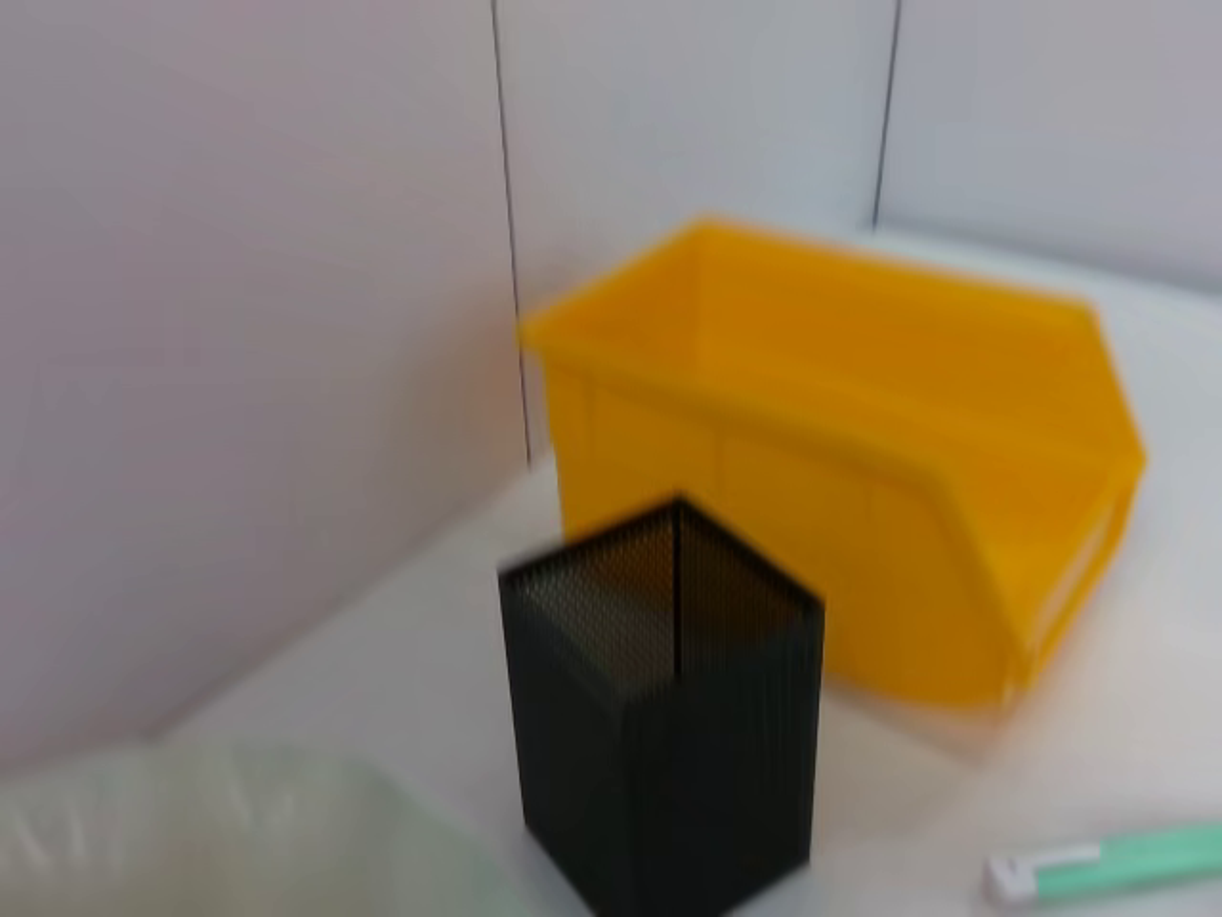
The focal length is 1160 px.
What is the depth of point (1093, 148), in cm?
76.1
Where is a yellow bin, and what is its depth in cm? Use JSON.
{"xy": [936, 405], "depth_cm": 51.5}
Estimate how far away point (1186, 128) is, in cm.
72.5
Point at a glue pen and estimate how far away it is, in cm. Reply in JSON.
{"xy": [1127, 860], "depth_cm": 38.5}
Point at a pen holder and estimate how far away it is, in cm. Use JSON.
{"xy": [663, 650], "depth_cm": 40.9}
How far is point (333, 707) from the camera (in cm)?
47.3
